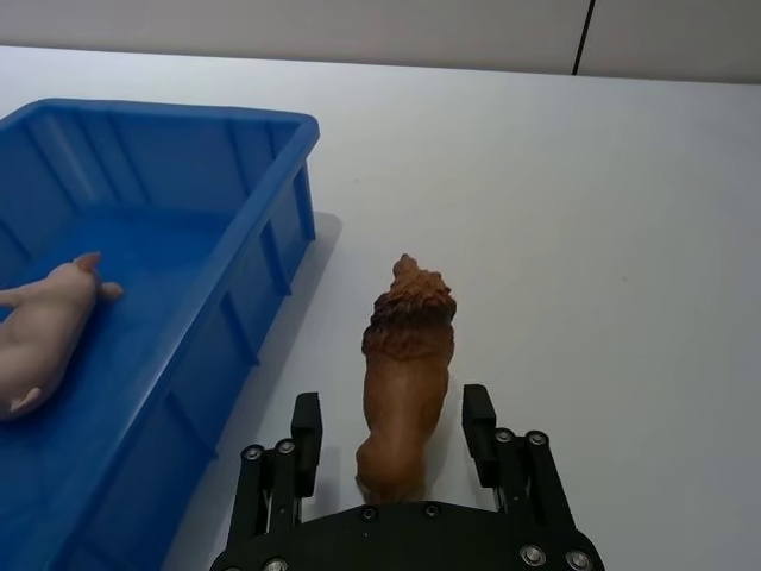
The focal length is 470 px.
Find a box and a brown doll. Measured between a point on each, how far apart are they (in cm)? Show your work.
Box: at (257, 275), depth ≈ 21.4 cm
Brown doll: at (408, 338), depth ≈ 16.1 cm
Offset in the image plane ≈ 7.0 cm
Depth offset = 21.4 − 16.1 = 5.3 cm
Total distance = √(offset in the image plane² + depth offset²) = √(7.0² + 5.3²) = 8.8 cm
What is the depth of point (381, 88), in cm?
43.1
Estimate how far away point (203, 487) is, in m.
0.187
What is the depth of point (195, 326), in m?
0.157
